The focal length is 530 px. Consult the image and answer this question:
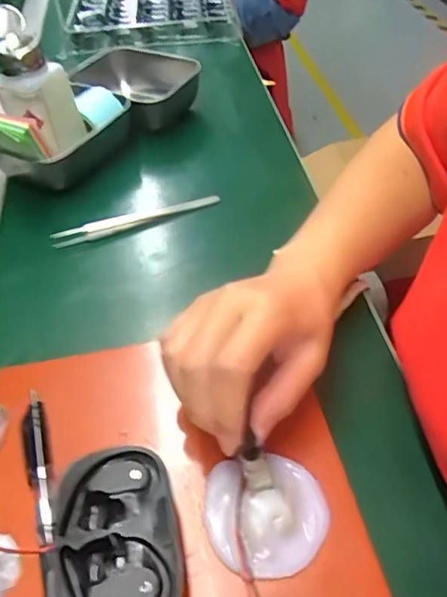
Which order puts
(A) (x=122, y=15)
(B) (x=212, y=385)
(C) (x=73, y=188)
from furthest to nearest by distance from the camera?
(A) (x=122, y=15), (C) (x=73, y=188), (B) (x=212, y=385)

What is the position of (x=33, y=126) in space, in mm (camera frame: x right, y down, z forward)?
(-160, -145, 431)

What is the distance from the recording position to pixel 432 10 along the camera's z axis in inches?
95.15

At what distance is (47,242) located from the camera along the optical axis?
45.3 centimetres

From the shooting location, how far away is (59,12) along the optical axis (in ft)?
2.827

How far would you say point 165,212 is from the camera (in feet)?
1.559

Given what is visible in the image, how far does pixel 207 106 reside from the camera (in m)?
0.606

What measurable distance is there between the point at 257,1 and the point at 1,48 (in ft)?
3.710

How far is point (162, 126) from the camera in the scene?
564 mm

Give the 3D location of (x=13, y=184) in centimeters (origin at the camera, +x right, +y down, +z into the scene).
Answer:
(-21.0, -11.5, 51.6)

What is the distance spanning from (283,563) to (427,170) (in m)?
0.282

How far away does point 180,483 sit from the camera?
29.8cm

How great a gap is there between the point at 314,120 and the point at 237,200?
1431 millimetres

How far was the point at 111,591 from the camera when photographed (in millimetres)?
237

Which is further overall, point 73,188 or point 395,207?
point 73,188

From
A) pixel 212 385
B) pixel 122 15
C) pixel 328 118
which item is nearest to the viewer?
pixel 212 385

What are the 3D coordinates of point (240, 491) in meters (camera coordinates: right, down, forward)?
(0.009, 0.100, 0.281)

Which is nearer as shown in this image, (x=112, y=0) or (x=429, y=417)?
(x=429, y=417)

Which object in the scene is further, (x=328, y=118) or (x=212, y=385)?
(x=328, y=118)

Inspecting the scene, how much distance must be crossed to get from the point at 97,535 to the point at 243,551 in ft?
0.234

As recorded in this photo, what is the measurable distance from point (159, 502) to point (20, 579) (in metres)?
0.078

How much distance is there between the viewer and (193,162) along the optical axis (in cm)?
54.9

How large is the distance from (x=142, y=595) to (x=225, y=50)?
67.1 cm
